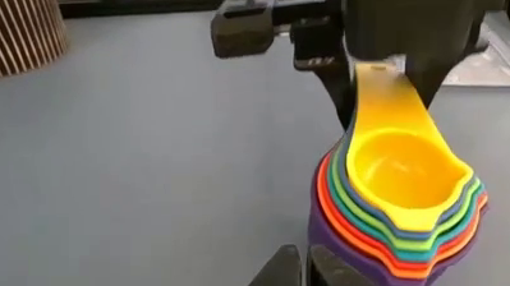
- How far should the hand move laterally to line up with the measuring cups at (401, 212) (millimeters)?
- 45mm right.
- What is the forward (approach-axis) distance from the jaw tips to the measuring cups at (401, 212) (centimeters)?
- Roughly 7.4cm.
